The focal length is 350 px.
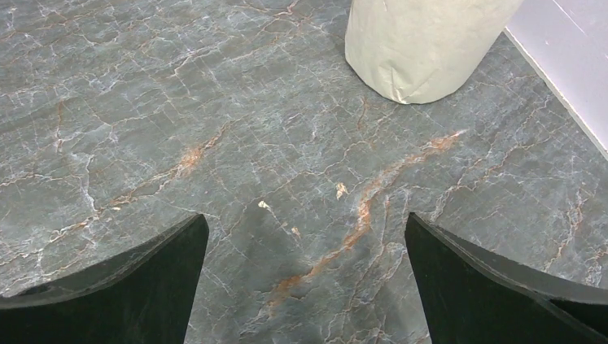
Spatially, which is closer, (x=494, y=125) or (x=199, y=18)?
(x=494, y=125)

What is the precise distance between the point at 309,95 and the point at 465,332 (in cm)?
18.9

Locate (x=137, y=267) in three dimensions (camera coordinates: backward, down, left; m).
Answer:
(-0.091, 0.025, 0.043)

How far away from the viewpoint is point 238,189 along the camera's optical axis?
0.698ft

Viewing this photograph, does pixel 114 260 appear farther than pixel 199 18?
No

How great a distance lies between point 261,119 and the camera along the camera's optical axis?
0.782 feet

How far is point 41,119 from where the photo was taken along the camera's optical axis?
23.1cm

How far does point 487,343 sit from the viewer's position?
0.081m

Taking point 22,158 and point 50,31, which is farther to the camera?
point 50,31

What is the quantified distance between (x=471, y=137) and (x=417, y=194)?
0.207 ft

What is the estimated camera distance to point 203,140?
229 millimetres

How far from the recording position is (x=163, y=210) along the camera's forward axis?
0.205 m

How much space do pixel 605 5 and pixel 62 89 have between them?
15.44 inches

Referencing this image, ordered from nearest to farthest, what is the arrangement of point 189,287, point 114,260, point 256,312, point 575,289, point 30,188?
point 575,289 < point 114,260 < point 189,287 < point 256,312 < point 30,188

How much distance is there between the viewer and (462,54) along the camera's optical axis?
21.3cm

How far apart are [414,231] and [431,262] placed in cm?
2.1

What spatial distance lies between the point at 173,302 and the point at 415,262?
0.090 metres

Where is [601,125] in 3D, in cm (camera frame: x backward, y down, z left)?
(-27.4, -3.7, -23.7)

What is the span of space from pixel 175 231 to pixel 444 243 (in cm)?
9.0

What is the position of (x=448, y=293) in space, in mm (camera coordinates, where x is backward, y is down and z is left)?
(-103, 37, -44)

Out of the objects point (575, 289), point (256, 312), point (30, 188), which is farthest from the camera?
point (30, 188)

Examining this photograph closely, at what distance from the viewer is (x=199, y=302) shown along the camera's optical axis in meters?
0.181

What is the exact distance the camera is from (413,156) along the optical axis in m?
0.230
